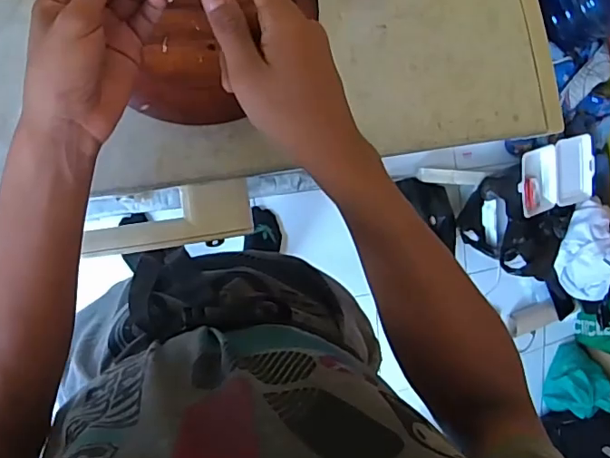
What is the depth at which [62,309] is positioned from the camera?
0.333m

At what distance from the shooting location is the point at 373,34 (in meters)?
0.457

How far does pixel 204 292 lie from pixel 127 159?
0.421ft

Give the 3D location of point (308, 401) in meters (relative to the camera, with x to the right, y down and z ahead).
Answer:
(0.005, 0.092, 0.290)

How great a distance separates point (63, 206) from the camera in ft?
1.015

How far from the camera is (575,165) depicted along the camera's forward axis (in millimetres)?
1433

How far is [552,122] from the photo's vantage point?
50.7 cm

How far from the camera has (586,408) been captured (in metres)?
1.444

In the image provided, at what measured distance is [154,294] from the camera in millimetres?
453

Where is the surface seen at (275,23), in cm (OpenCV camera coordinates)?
(-1.4, -11.8, 30.9)

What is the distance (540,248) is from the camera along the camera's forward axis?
1388mm

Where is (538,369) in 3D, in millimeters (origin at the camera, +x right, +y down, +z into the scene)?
(763, 450, 1637)

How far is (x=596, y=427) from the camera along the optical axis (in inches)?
56.77
